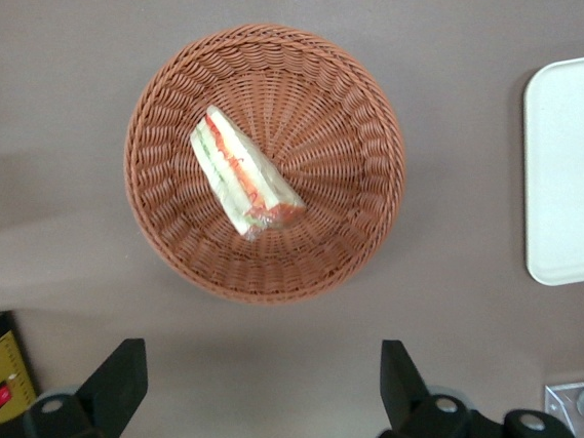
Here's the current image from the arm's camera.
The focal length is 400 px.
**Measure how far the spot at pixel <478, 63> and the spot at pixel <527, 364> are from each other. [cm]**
40 centimeters.

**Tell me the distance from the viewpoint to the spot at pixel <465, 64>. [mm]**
433 millimeters.

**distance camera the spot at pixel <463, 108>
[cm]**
45 centimeters.

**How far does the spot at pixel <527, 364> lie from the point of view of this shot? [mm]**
534 millimeters.

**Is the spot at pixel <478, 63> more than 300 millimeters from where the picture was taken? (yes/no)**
Yes.

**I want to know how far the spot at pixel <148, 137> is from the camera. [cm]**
42 centimeters.

